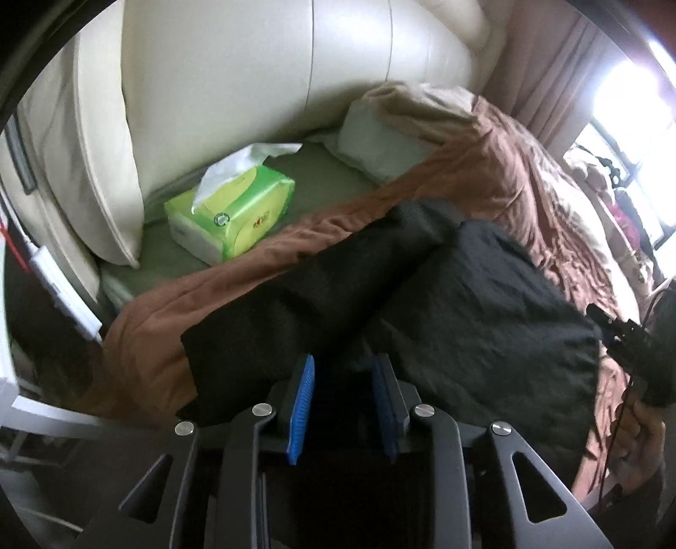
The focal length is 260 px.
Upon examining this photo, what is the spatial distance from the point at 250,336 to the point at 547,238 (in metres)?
0.73

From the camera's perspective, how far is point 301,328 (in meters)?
0.13

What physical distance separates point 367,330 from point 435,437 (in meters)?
0.08

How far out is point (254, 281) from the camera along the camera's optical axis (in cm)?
24.5

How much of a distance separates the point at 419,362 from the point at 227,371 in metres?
0.10

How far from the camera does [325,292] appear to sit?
0.14 meters

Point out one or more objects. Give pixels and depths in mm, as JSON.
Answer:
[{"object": "cream headboard", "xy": [254, 85], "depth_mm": 222}, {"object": "brown blanket", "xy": [254, 261], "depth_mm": 245}]

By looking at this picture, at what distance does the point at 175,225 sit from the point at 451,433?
284 millimetres

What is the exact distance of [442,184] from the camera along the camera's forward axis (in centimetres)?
33.5

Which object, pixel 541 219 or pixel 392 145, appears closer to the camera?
pixel 392 145

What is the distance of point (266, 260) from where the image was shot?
25.0 centimetres

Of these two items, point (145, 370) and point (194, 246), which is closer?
point (145, 370)

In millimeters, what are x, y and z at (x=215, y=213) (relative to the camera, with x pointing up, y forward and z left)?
(73, 212, 115)

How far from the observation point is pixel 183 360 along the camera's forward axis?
0.601 feet

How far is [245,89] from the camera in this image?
219mm

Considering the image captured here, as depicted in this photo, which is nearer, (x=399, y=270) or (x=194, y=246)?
(x=399, y=270)

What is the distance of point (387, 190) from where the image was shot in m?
0.36

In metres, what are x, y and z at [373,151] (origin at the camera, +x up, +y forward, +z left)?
(0.235, 0.383, -0.055)
